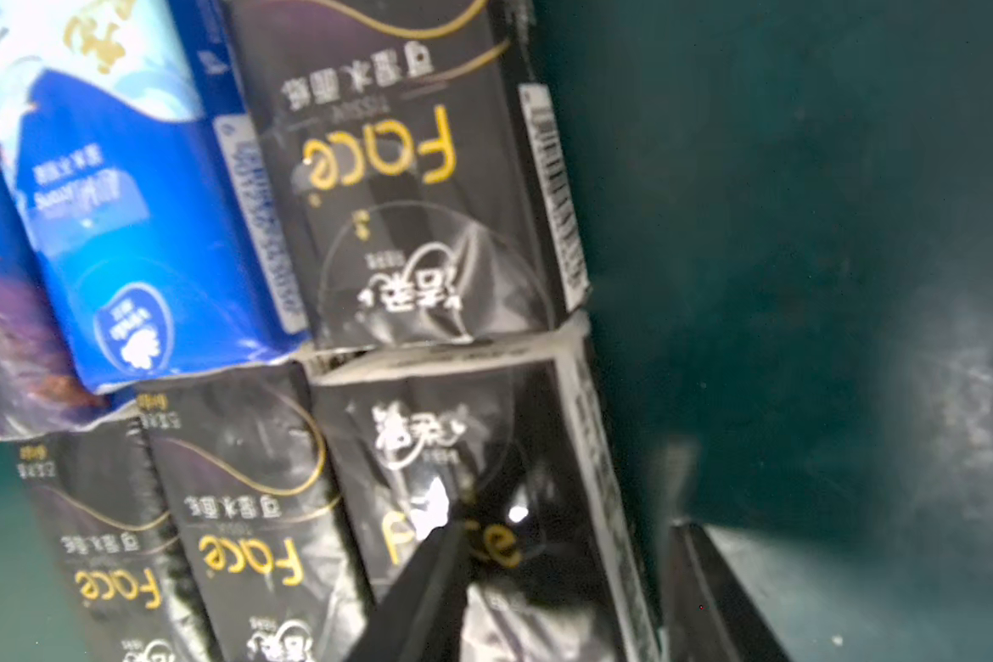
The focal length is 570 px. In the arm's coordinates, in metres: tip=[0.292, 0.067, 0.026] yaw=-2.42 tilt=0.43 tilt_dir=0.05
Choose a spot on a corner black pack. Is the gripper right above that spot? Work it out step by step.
Corner black pack: pixel (546, 623)
Going straight down, the gripper lands at: (539, 572)
Error right in the image ~ 0.003 m
Error up in the image ~ -0.006 m
Image right, in the arm's axes = (cos(yaw), sin(yaw)) = (cos(-2.42), sin(-2.42)) = (-0.751, -0.661)
Image up, in the arm's axes = (-sin(yaw), cos(yaw)) = (0.661, -0.751)
Move = error right * image right + error up * image up = 0.003 * (-0.751, -0.661) + (-0.006) * (0.661, -0.751) = (-0.006, 0.003) m
Target = tip + move = (0.292, 0.067) + (-0.006, 0.003) = (0.286, 0.070) m
Length of the move = sqrt((-0.006)**2 + 0.003**2) = 0.007 m
Lined up (within 0.02 m)? 0.007 < 0.02, so yes
